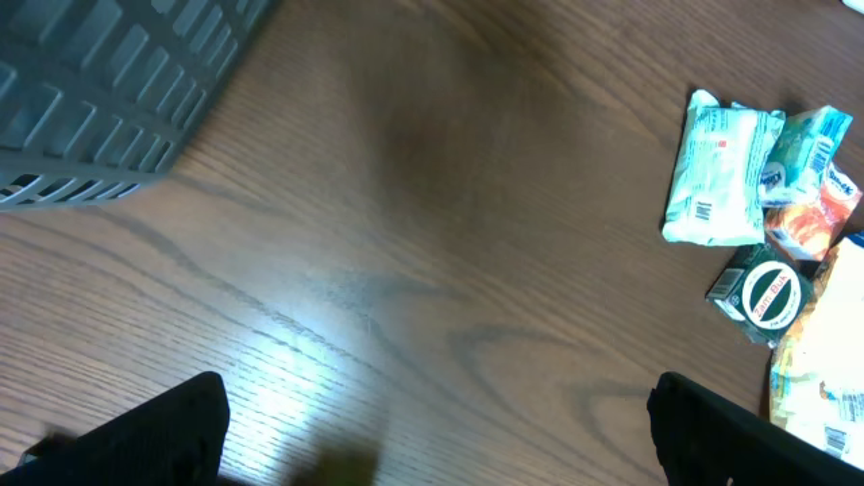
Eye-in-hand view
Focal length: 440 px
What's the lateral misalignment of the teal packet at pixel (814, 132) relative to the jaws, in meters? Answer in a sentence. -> The lateral offset of the teal packet at pixel (814, 132) from the gripper fingertips is 0.289 meters to the right.
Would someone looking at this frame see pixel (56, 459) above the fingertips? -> No.
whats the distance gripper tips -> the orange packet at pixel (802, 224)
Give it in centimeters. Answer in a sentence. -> The orange packet at pixel (802, 224) is located 39.9 centimeters from the end effector's fingertips.
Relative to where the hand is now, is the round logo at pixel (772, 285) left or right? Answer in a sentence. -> To bring the tool in line with the round logo at pixel (772, 285), nudge it right.
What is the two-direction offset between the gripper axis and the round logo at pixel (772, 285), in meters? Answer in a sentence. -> Move the gripper 0.277 meters to the right and 0.115 meters down.
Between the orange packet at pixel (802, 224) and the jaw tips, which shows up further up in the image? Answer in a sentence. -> The orange packet at pixel (802, 224) is further up in the image.
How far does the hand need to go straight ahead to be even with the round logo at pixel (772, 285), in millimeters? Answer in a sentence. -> Along the tool axis, the round logo at pixel (772, 285) sits beyond the tool tip by 236 millimeters.
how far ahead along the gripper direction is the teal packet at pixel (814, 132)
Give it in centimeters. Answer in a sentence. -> In the gripper's forward direction, the gap from the tips to the teal packet at pixel (814, 132) measures 26.4 centimeters.
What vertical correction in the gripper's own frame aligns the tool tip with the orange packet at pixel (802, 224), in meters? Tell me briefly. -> You'd move 0.069 meters down.
